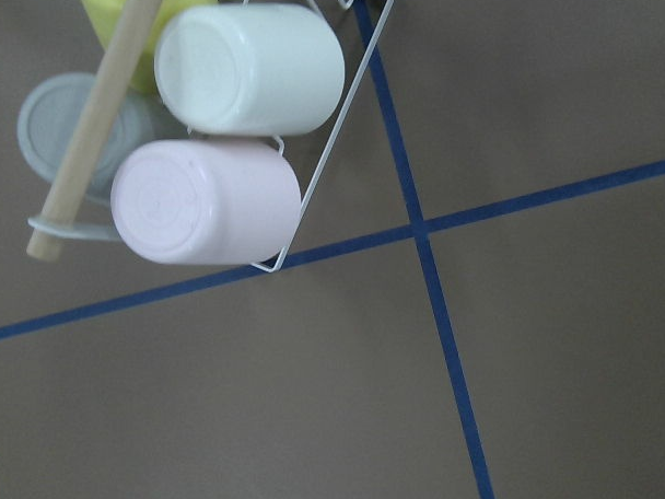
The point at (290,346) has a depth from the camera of 15.2 in.
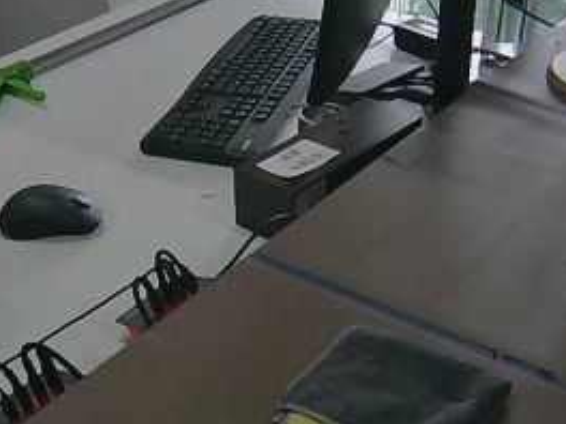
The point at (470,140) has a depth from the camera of 40.3 in.
